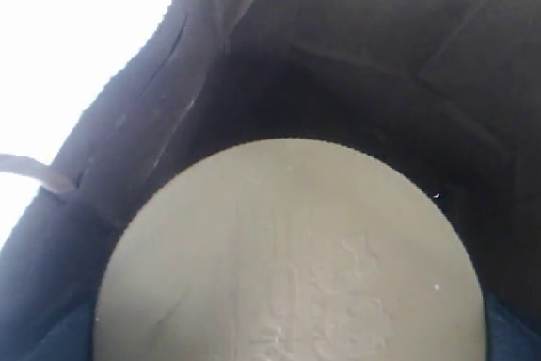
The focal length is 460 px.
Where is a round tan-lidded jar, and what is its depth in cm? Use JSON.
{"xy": [287, 299], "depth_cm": 11.0}
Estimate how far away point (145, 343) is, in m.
0.106
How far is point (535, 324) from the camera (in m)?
0.100
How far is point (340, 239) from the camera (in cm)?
11.3
